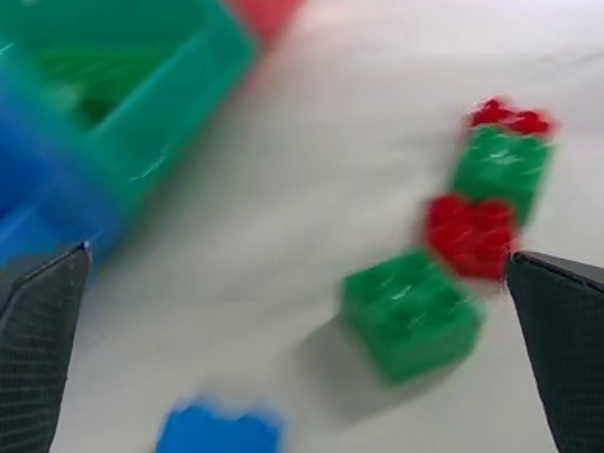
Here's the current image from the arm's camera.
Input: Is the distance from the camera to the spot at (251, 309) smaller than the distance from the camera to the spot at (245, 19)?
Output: Yes
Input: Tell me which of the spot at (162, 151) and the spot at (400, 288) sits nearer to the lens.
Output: The spot at (400, 288) is nearer.
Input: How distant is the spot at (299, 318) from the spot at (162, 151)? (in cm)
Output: Around 8.2cm.
